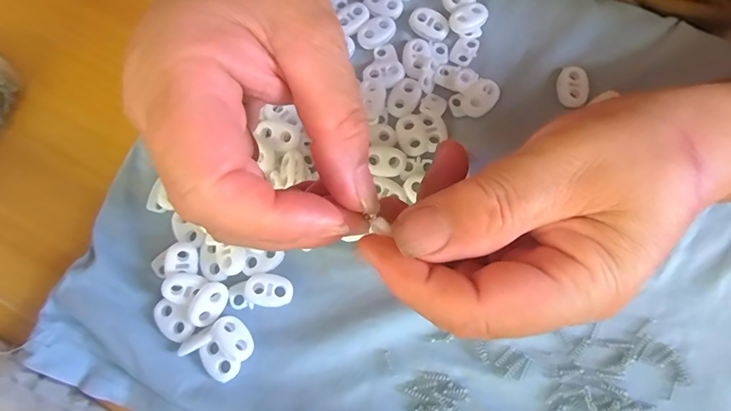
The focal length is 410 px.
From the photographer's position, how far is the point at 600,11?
9.02 inches

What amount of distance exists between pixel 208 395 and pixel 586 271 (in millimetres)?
165

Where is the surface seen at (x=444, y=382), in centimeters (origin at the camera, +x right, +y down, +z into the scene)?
(3.6, 8.2, 19.1)

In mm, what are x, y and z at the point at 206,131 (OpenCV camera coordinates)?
(-39, -18, 101)

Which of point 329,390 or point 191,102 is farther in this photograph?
point 329,390

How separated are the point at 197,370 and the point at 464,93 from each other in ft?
0.62

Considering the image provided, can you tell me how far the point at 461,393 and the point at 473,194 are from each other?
0.369 ft

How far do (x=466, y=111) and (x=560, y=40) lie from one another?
67mm

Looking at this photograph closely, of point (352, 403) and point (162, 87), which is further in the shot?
point (352, 403)

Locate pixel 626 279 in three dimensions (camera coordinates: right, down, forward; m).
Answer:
(0.075, 0.021, 0.120)

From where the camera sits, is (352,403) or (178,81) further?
(352,403)

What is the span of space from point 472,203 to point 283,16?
3.08 inches

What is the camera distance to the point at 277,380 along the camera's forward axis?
19.2cm

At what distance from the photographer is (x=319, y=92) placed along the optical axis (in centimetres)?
12.5

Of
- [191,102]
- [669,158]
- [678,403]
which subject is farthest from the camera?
[678,403]

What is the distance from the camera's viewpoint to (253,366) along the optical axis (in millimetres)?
194

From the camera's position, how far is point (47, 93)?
234mm

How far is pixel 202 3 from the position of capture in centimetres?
11.0

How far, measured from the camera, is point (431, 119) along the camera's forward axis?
21.5 cm

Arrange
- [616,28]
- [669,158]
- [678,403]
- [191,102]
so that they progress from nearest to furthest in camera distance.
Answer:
[191,102], [669,158], [678,403], [616,28]

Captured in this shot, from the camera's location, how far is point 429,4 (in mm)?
233

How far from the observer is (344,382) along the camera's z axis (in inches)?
7.60

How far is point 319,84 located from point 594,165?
84 mm
